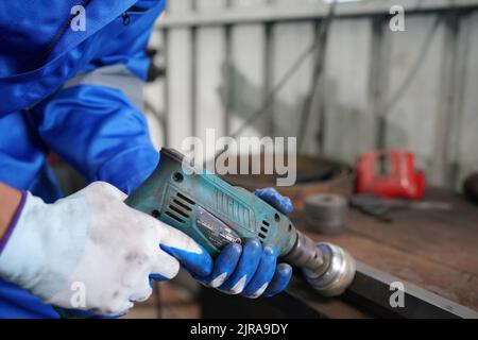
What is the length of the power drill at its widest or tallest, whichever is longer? 26.1cm
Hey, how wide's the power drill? 8.5cm
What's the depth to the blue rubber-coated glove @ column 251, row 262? 85.8cm
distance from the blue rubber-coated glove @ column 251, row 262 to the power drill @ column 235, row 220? 5.3cm
